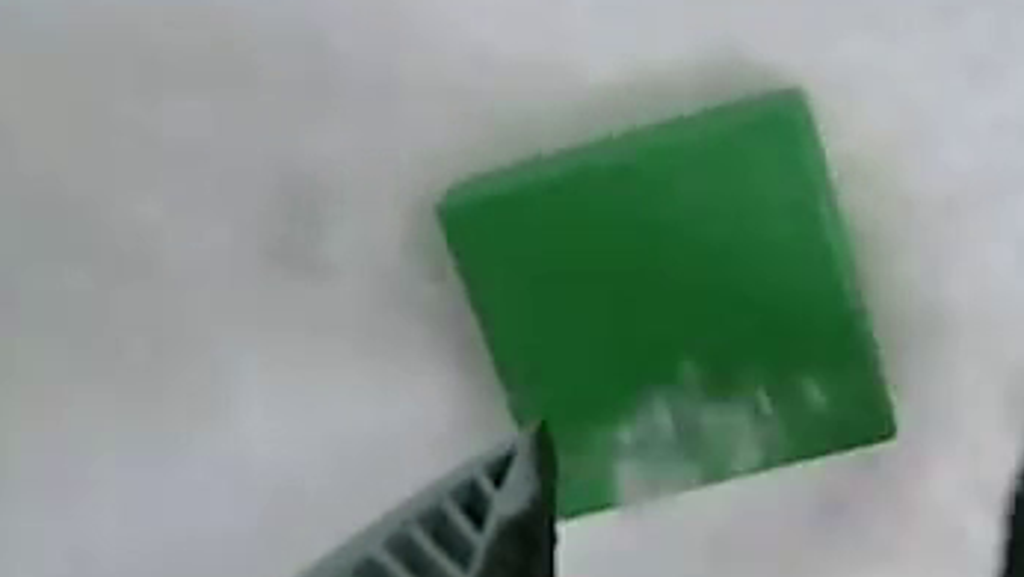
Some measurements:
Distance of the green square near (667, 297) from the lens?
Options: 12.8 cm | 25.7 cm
12.8 cm
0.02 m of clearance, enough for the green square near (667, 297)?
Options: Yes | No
No
